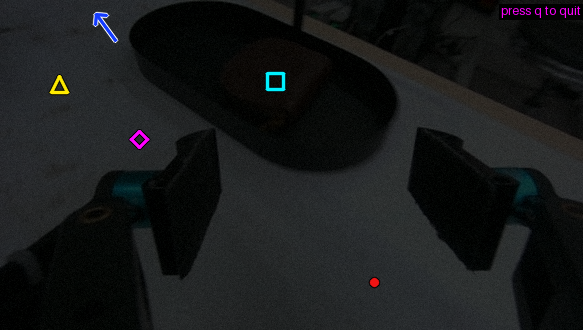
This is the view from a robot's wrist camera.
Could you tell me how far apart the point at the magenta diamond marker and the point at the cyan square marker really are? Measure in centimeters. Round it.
13

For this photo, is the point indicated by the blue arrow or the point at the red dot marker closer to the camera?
point at the red dot marker

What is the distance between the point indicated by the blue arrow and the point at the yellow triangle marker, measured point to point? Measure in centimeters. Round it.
16

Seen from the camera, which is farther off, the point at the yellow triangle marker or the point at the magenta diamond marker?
point at the yellow triangle marker

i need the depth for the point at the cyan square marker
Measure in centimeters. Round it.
27

